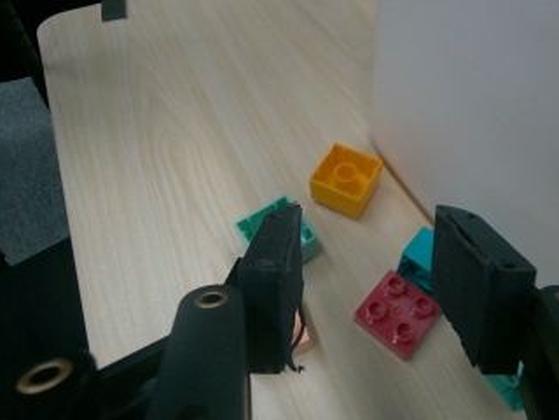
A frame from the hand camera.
closer to viewer the dark red brick vs the white bin: The white bin.
the dark red brick aperture needed: 3.2 centimetres.
the dark red brick @ (397, 314)–the white bin @ (558, 158) distance: 10.2 centimetres.
